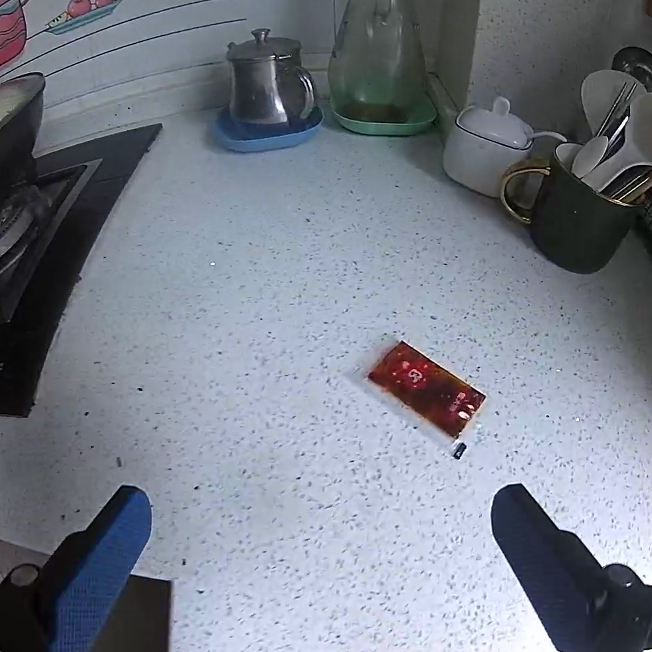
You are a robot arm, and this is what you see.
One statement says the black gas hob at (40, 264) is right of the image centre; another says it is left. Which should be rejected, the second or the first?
the first

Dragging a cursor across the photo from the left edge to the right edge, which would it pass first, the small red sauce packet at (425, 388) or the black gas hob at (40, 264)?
the black gas hob

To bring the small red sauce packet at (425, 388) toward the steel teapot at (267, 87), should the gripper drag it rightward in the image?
no

